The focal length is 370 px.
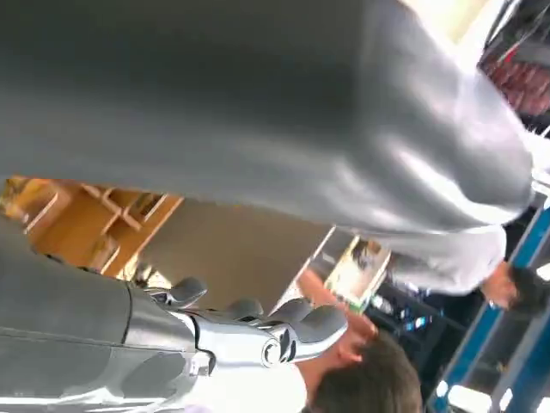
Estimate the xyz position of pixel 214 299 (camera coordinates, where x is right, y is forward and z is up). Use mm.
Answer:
(-78, 471, -120)

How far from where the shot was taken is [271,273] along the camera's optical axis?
462 millimetres

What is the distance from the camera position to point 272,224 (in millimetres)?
506

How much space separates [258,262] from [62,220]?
237mm

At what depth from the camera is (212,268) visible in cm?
50.2

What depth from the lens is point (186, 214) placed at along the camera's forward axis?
580 mm

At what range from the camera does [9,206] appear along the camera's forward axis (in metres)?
0.257

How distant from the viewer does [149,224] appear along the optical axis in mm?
346

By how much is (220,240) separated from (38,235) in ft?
0.802

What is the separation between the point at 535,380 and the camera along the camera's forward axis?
12.065 ft

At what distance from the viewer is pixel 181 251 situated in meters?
0.539

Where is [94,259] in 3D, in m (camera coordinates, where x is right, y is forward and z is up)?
(-0.154, 0.306, -0.045)

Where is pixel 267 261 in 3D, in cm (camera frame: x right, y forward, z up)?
(-1.0, 47.5, -7.0)

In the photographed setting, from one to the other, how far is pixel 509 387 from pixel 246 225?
4.186 metres

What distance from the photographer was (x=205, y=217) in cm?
56.2
